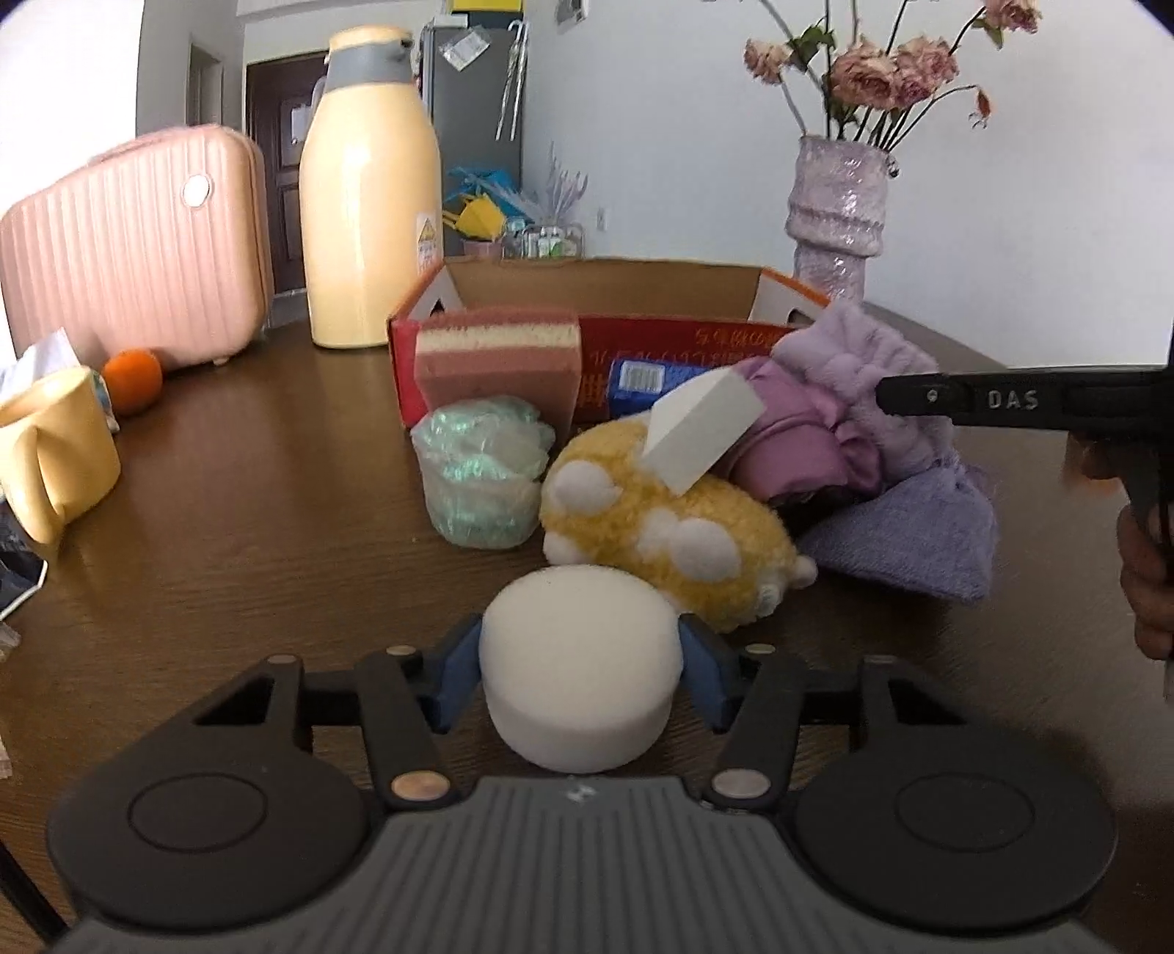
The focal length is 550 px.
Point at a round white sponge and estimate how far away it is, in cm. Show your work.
Pixel: (580, 647)
Edges: (481, 669), (681, 669)
Apparent size = 681 - 481 = 200 px
Real size ~ 4.8 cm
Depth = focal length * real size / apparent size = 550 * 4.8 / 200 = 13.2 cm
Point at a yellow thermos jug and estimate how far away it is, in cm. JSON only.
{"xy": [368, 180], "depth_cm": 39.6}
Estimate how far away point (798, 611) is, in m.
0.210
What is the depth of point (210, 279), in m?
0.392
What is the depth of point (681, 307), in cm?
53.0
